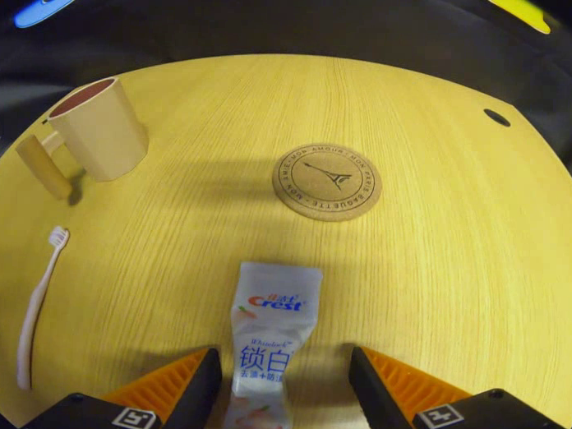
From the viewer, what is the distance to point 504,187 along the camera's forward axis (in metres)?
0.232

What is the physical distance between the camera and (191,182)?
0.222 metres

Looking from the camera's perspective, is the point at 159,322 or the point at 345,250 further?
the point at 345,250

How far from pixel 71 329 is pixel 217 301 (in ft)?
0.430

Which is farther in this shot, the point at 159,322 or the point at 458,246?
the point at 458,246

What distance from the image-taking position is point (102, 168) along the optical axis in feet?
0.690

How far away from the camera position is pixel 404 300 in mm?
158

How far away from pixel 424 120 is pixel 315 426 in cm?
38.4

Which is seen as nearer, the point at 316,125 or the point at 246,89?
the point at 316,125

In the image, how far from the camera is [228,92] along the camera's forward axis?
1.074ft

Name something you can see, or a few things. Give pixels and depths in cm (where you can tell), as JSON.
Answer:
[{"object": "round coaster", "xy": [327, 182], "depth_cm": 22.0}, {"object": "wooden desktop", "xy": [461, 269], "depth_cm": 17.1}, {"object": "toothpaste tube", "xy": [278, 302]}, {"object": "pink toothbrush", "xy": [29, 321]}, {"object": "beige cup", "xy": [99, 128], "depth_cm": 17.6}]

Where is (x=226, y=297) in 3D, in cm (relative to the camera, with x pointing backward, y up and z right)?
(-16.1, -6.1, -3.9)

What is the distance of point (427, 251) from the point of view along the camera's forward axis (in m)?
0.181

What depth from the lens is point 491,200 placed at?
21.7 cm

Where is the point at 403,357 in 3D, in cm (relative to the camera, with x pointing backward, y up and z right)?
(-13.4, -10.1, 7.7)

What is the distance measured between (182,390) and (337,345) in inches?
3.80

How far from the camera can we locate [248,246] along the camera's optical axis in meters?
0.184

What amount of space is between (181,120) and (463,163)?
0.334 meters
